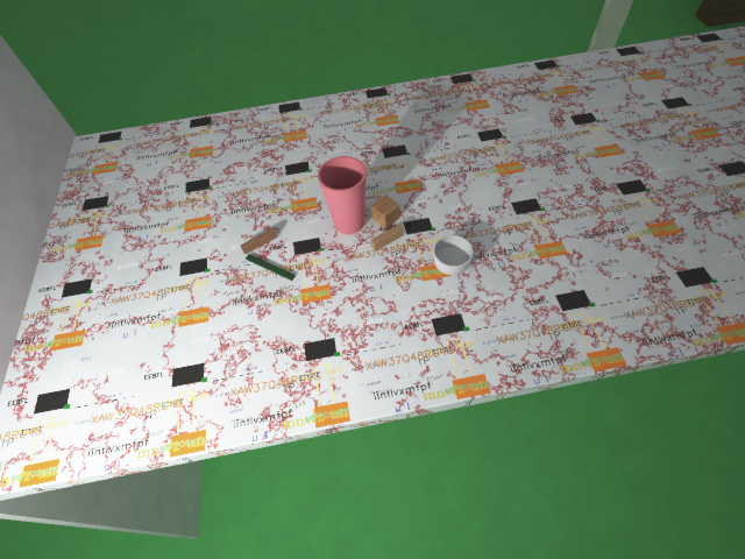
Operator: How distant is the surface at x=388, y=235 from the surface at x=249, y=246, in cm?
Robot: 21.7
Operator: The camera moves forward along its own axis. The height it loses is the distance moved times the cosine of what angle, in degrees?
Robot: 33
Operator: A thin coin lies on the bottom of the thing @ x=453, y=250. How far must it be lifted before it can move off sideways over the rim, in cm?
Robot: 2.3
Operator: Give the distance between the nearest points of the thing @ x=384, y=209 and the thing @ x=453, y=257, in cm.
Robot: 8.7
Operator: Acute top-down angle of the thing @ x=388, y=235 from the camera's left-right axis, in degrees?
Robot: 33
